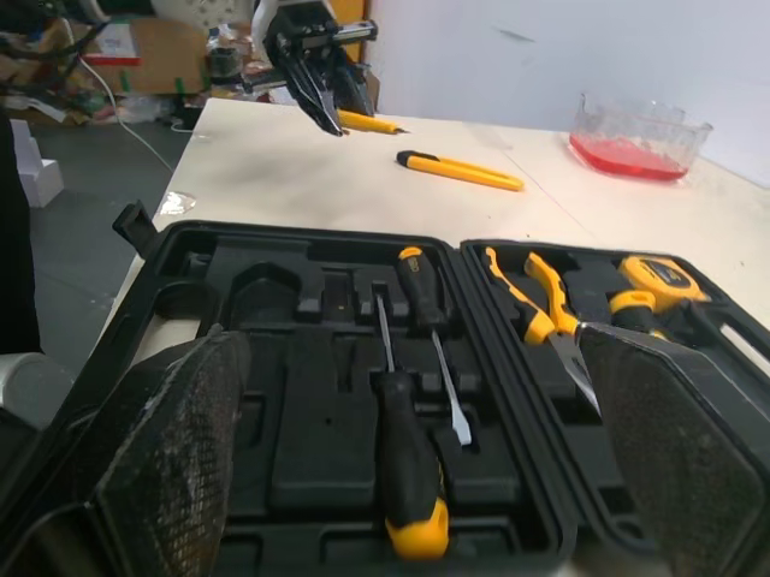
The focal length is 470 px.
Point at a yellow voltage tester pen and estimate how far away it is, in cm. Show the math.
Position in the image: (418, 161)
Edge pixels: (397, 156), (522, 185)
Span in the image = √((522 - 397)² + (185 - 156)²) = 128 px
True span ≈ 14.8 cm
Distance from the camera = focal length × true span / span in the image = 470 × 14.8 / 128 = 54.3 cm
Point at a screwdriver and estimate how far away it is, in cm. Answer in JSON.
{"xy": [410, 474], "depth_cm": 18.0}
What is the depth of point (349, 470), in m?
0.187
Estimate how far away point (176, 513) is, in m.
0.061
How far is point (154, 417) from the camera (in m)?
0.061
